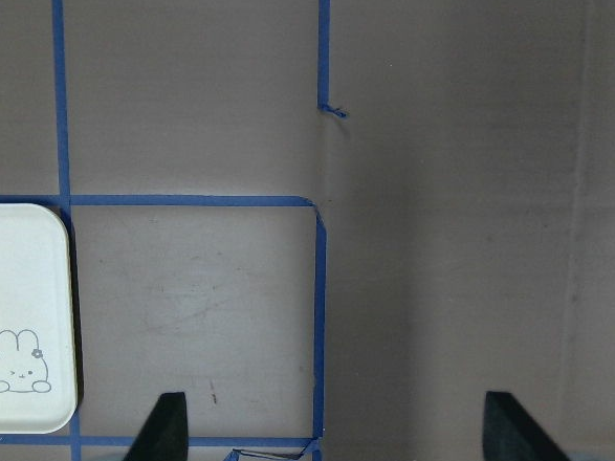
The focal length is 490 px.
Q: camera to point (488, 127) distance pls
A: Approximately 44.9 centimetres.
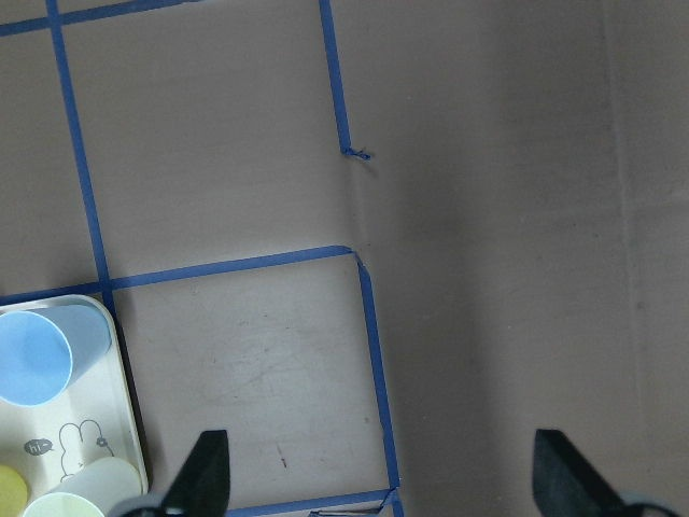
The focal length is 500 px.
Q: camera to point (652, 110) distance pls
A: Approximately 43.8 centimetres.
